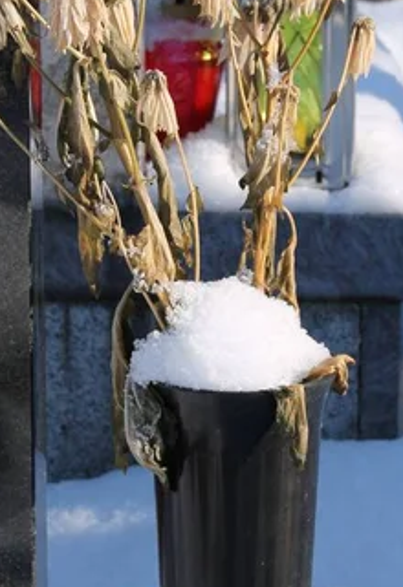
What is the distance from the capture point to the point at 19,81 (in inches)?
163

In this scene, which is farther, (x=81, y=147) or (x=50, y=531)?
(x=50, y=531)

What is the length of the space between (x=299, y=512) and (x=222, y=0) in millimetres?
577

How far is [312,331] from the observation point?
6043 mm

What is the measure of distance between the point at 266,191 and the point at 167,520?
1.25ft

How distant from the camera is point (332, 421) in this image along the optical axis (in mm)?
6146

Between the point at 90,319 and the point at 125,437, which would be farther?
the point at 90,319

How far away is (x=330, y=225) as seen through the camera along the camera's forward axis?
5.92 meters

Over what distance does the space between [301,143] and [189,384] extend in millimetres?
2511

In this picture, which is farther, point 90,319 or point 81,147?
point 90,319

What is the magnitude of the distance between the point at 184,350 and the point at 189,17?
2.65m

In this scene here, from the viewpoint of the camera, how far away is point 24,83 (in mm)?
4232

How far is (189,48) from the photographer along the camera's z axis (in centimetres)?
615

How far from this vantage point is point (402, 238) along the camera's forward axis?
19.5 feet

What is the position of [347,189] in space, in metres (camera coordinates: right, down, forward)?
(0.26, -0.18, 6.08)

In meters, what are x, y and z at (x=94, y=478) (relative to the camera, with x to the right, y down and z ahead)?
(-0.19, 0.33, 6.11)

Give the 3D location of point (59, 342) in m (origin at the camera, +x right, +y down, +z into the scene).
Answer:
(-0.25, 0.09, 6.07)

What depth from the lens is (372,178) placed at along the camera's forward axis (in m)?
6.18

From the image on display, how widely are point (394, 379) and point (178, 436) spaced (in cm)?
247

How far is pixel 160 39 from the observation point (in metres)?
6.16

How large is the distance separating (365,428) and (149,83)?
8.71 ft
